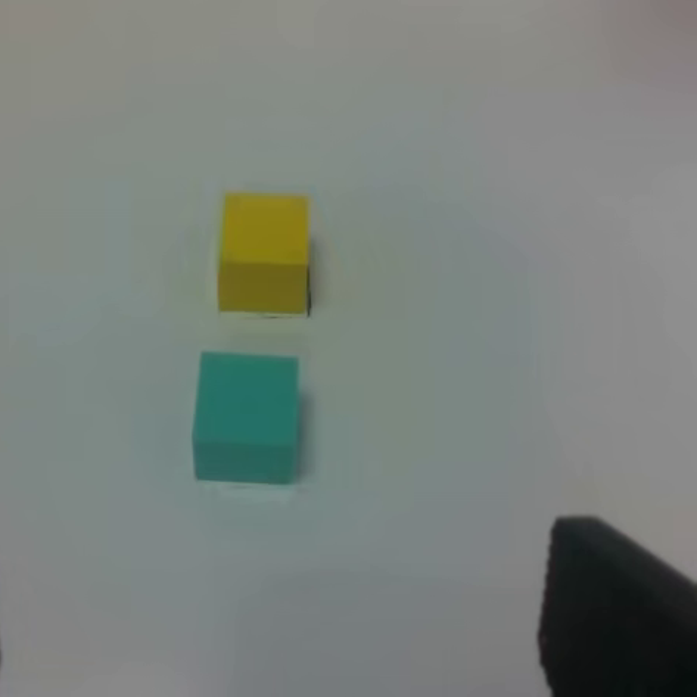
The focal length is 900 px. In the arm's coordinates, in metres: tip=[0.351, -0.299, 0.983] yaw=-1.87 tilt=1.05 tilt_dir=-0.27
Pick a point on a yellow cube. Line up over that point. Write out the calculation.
Yellow cube: pixel (263, 252)
Going straight down, the gripper lands: below the image
Gap right in the image ~ 0.014 m
Gap up in the image ~ 0.224 m
Image right, in the arm's axes = (cos(yaw), sin(yaw)) = (cos(-1.87), sin(-1.87)) = (-0.295, -0.956)
Image up, in the arm's axes = (-sin(yaw), cos(yaw)) = (0.956, -0.295)
Move = gap right * image right + gap up * image up = 0.014 * (-0.295, -0.956) + 0.224 * (0.956, -0.295) = (0.210, -0.079) m
Target = tip + move = (0.351, -0.299) + (0.210, -0.079) = (0.561, -0.378) m
Length of the move = sqrt(0.210**2 + (-0.079)**2) = 0.224 m
Lined up before moving (within 0.02 m)? 0.224 >= 0.02, so no
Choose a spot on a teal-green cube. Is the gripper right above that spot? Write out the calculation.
Teal-green cube: pixel (246, 417)
Going straight down, the gripper lands: below the image
Gap right in the image ~ 0.004 m
Gap up in the image ~ 0.141 m
Image right, in the arm's axes = (cos(yaw), sin(yaw)) = (cos(-1.87), sin(-1.87)) = (-0.295, -0.956)
Image up, in the arm's axes = (-sin(yaw), cos(yaw)) = (0.956, -0.295)
Move = gap right * image right + gap up * image up = 0.004 * (-0.295, -0.956) + 0.141 * (0.956, -0.295) = (0.134, -0.045) m
Target = tip + move = (0.351, -0.299) + (0.134, -0.045) = (0.485, -0.344) m
Length of the move = sqrt(0.134**2 + (-0.045)**2) = 0.141 m
Lined up (within 0.02 m)? 0.141 >= 0.02, so no
